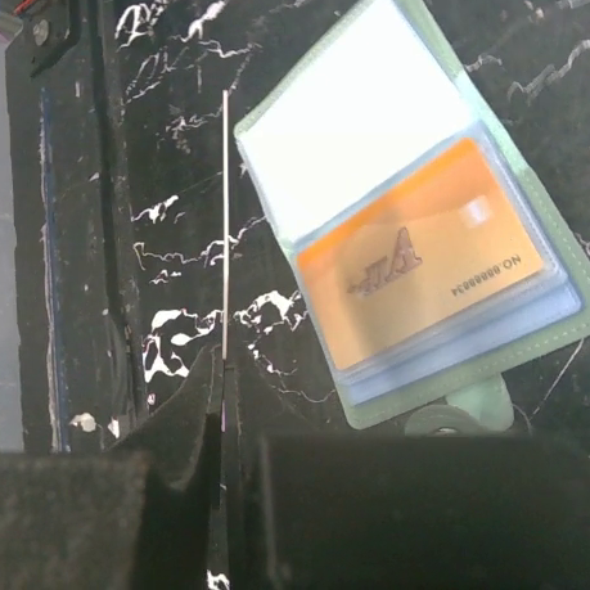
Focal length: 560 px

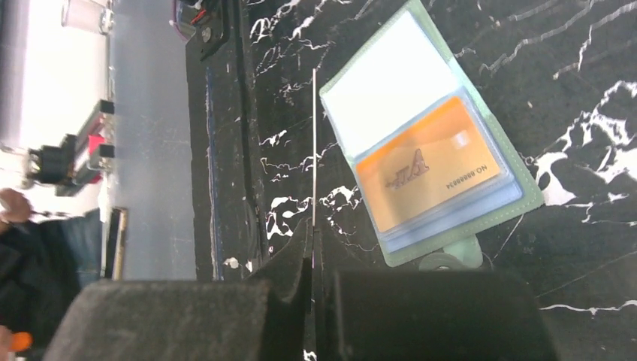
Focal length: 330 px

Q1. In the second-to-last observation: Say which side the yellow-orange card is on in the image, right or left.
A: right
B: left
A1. A

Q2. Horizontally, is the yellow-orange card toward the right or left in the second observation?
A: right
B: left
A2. A

